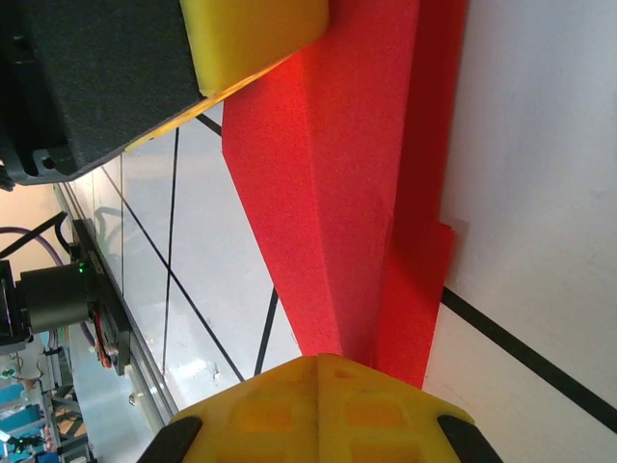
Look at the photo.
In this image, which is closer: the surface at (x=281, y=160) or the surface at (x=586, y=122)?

The surface at (x=586, y=122)

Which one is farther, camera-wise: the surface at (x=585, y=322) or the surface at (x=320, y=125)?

The surface at (x=320, y=125)

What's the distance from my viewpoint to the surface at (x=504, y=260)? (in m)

0.074 metres

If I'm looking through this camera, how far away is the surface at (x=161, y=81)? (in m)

0.079 metres

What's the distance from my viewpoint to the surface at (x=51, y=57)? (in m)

0.076 metres

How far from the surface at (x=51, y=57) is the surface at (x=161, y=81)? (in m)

0.022 metres

